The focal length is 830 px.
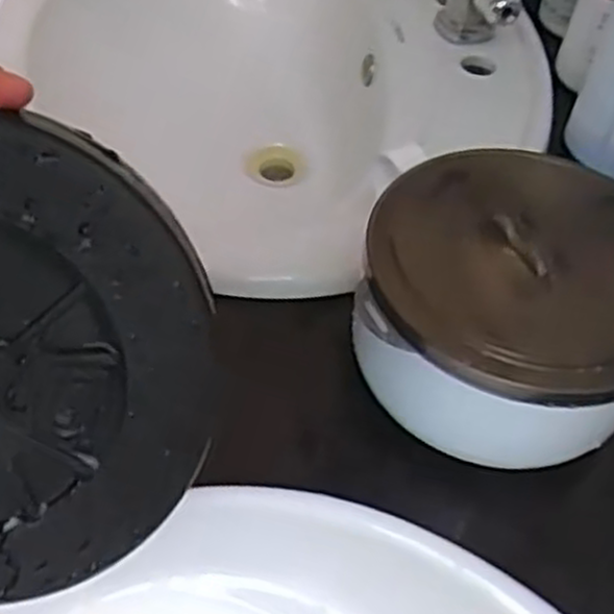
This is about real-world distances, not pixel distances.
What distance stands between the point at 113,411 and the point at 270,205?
49.9 cm

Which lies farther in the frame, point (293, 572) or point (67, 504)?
point (293, 572)

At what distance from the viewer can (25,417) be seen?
28.5cm

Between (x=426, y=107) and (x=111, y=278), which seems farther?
(x=426, y=107)

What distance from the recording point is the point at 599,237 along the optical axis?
422 millimetres

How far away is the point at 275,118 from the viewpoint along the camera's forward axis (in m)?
0.80

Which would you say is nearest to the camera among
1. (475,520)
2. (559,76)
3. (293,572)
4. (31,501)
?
(31,501)

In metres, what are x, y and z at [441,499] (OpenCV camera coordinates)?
(0.068, 0.100, 0.441)

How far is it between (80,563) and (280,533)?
0.386 ft

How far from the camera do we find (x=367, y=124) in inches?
29.19

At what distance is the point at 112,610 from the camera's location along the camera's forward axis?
38.4 centimetres

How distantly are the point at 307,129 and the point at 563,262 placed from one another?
16.57 inches

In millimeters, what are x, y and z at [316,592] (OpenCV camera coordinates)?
(3, 131, 385)

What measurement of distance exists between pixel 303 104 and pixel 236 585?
0.52 metres

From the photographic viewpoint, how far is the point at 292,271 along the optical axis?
506 millimetres

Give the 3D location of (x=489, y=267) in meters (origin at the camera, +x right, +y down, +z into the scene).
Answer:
(0.087, -0.019, 0.411)

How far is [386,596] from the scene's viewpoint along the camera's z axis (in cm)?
38.2

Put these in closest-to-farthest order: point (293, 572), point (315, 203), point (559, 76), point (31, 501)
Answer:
1. point (31, 501)
2. point (293, 572)
3. point (559, 76)
4. point (315, 203)

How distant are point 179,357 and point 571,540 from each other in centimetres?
25.3

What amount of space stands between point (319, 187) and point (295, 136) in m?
0.07

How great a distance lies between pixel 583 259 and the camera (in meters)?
0.41

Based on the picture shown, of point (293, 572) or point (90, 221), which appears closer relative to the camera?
point (90, 221)

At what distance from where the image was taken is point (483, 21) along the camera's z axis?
2.205ft
